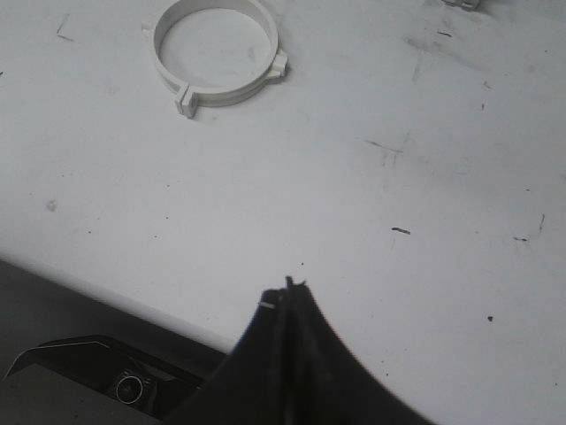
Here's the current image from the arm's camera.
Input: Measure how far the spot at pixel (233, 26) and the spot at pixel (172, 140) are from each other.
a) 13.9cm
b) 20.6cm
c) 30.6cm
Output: a)
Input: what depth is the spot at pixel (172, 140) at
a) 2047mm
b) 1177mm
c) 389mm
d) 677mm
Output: c)
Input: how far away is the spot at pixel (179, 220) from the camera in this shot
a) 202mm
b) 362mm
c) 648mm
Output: b)
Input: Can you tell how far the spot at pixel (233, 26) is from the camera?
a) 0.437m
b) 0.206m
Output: a)
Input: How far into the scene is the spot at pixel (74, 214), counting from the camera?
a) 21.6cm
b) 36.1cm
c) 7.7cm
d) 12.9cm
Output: b)
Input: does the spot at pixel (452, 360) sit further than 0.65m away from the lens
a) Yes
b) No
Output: b)
